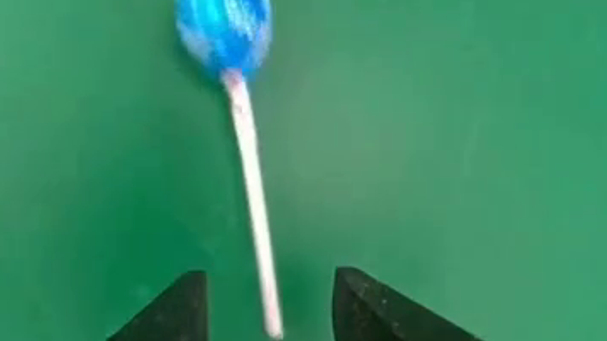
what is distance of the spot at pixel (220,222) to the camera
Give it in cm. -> Roughly 12.4 centimetres.
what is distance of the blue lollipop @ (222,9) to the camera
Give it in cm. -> Roughly 11.0 centimetres.
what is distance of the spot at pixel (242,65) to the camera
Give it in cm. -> Roughly 11.5 centimetres.
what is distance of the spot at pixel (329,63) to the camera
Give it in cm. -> Roughly 13.1 centimetres.
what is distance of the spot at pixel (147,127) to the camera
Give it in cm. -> Roughly 12.1 centimetres.
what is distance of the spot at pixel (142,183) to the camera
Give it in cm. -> Roughly 12.0 centimetres.
